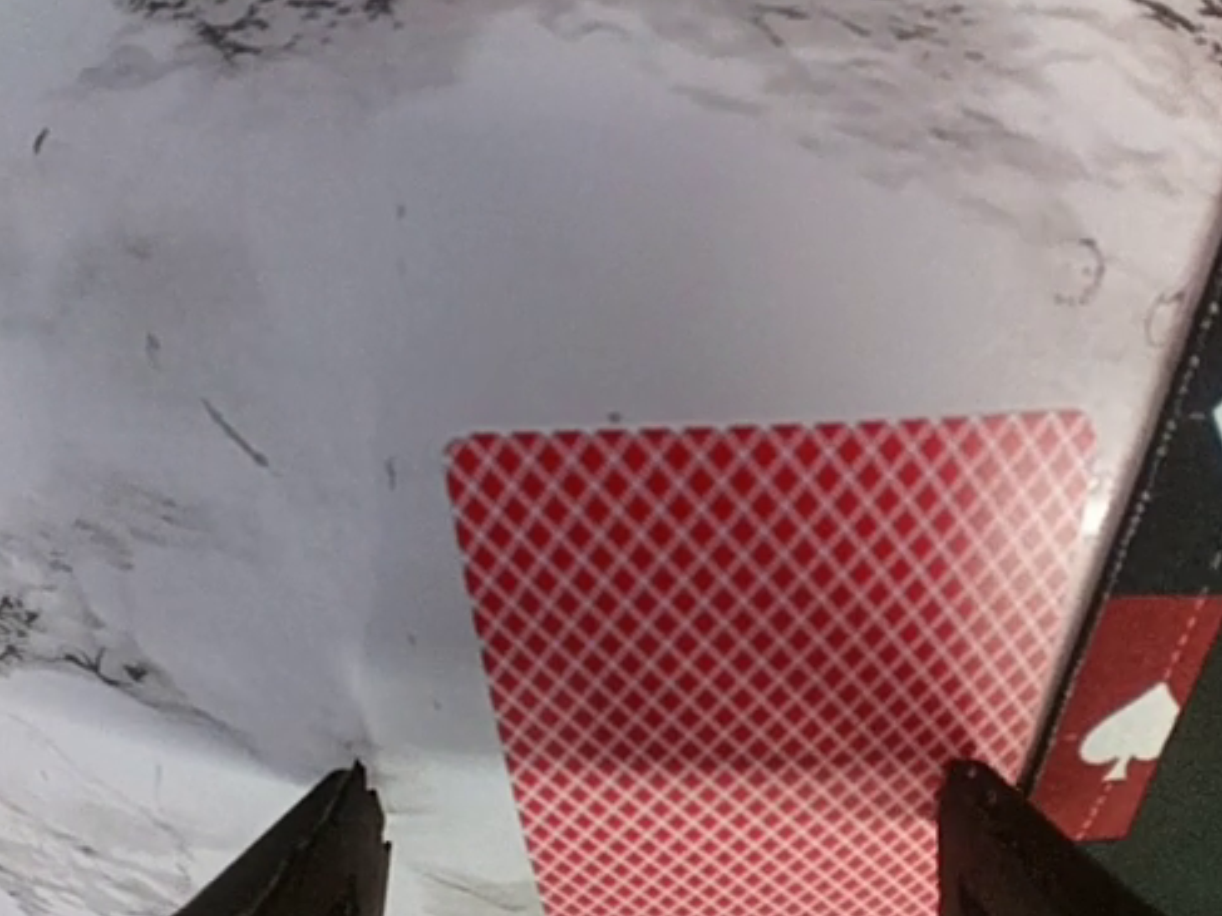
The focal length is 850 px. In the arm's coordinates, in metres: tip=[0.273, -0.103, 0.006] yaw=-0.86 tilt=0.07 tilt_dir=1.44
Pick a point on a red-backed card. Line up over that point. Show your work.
Red-backed card: at (749, 628)
Spot straight below the gripper: (659, 801)
Error right in the picture: about 0.010 m
Error up in the picture: about 0.028 m
Picture right, in the arm's axes = (cos(yaw), sin(yaw)) = (cos(-0.86), sin(-0.86)) = (0.652, -0.758)
Picture up, in the arm's axes = (-sin(yaw), cos(yaw)) = (0.758, 0.652)
Move = error right * picture right + error up * picture up = 0.010 * (0.652, -0.758) + 0.028 * (0.758, 0.652) = (0.028, 0.011) m
Goal = tip + move = (0.273, -0.103) + (0.028, 0.011) = (0.301, -0.092) m
Distance to move = sqrt(0.028^2 + 0.011^2) = 0.030 m
Lined up before the move (within 0.02 m)? 0.030 >= 0.02, so no
